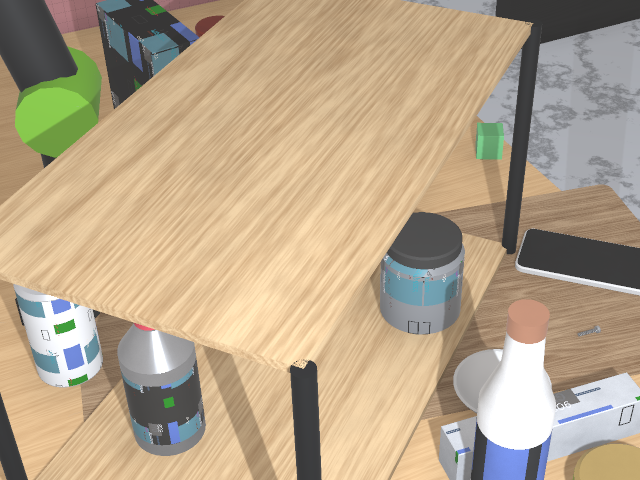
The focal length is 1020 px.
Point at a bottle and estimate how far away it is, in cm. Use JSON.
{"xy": [516, 402], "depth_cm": 77.3}
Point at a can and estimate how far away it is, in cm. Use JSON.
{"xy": [60, 338], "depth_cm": 97.3}
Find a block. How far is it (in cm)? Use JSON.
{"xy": [489, 141], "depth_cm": 130.1}
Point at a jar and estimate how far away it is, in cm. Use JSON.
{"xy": [423, 275], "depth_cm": 99.7}
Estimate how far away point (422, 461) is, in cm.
93.3
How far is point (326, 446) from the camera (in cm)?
93.9
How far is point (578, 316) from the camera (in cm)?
107.9
